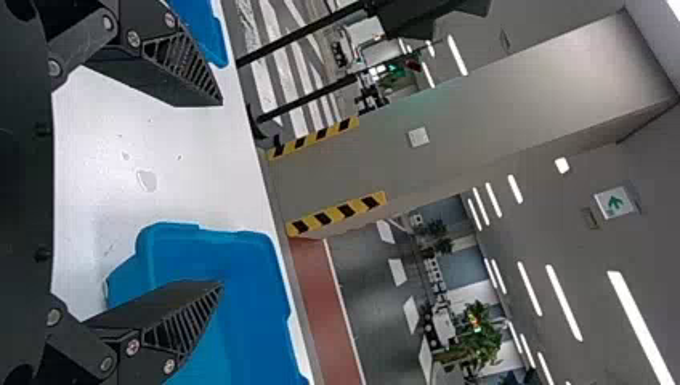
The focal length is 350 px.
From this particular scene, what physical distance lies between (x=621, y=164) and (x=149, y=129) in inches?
139.78

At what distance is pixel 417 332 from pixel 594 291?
12.372 feet

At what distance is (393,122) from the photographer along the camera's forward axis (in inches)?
101.73

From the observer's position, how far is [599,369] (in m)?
5.315

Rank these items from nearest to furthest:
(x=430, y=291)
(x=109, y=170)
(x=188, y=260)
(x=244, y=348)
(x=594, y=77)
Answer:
(x=109, y=170) → (x=188, y=260) → (x=244, y=348) → (x=594, y=77) → (x=430, y=291)

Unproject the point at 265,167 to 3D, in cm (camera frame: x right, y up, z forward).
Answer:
(-62.3, 18.2, 272.0)

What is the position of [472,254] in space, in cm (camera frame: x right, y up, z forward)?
(393.4, -196.5, 1076.7)

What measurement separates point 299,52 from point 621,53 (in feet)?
14.335

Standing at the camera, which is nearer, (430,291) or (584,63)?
(584,63)

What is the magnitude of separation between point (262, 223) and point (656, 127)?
2893 mm

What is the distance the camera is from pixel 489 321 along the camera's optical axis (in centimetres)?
997.8

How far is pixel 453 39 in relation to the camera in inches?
261.32

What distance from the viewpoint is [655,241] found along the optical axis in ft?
9.350

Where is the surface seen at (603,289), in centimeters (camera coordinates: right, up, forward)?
(313.0, -119.6, 417.7)

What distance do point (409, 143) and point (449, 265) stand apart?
30.236 feet

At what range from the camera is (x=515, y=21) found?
392.5 centimetres

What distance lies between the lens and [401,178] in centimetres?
248.3

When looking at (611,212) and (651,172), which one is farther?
(611,212)

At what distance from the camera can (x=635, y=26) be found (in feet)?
7.343

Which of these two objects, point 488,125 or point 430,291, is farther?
point 430,291

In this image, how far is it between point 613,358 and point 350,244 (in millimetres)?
3846

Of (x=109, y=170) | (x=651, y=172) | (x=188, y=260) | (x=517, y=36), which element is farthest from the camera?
(x=517, y=36)

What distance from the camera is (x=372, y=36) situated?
33.712ft
